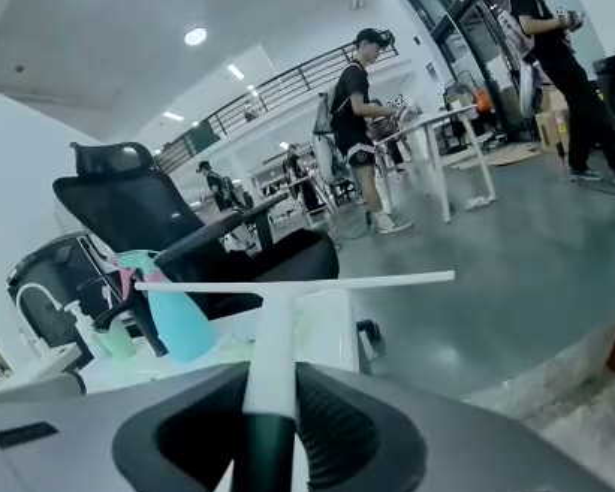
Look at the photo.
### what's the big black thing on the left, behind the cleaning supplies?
an office chair with a headrest

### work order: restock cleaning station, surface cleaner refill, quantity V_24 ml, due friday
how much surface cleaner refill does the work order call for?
V_24 ml

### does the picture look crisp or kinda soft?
it's kinda soft and blurry, especially in the background.

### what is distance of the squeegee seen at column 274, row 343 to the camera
10 cm

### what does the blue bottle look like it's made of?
it looks like it's made of plastic.

